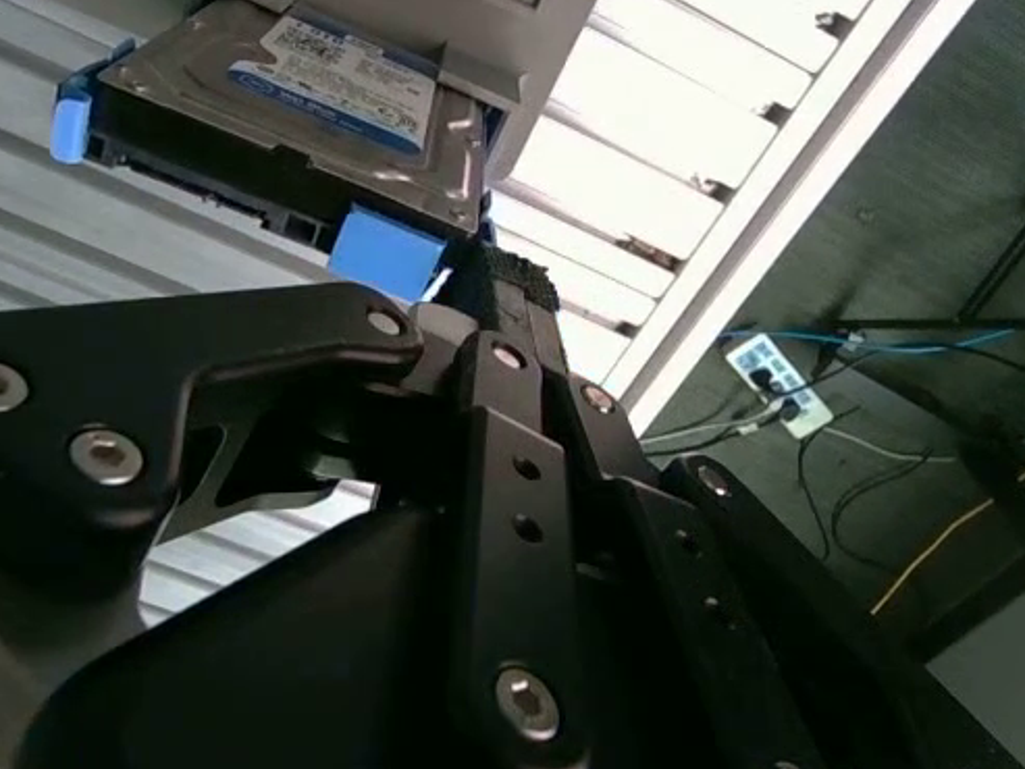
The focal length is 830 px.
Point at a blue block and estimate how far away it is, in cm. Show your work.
Pixel: (387, 254)
Edge pixels: (340, 237), (432, 274)
Span in the image = √((432 − 340)² + (274 − 237)²) = 99 px
Physical span ≈ 2.6 cm
Depth = focal length × physical span / span in the image = 830 × 2.6 / 99 = 21.8 cm
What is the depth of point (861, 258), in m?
1.285
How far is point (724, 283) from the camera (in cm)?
39.3
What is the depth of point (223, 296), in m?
0.099
